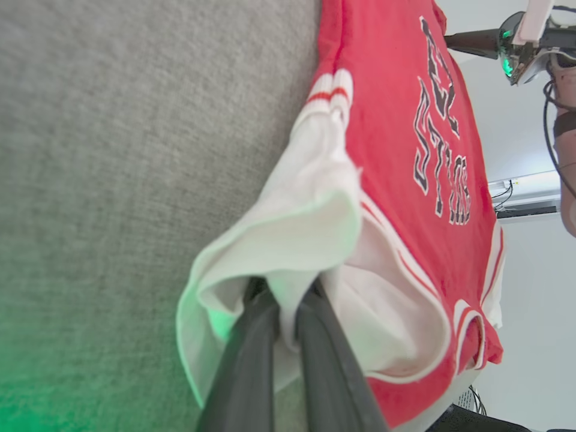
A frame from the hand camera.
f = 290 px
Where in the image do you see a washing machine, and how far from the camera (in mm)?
no washing machine in view

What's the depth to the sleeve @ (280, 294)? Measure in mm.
75

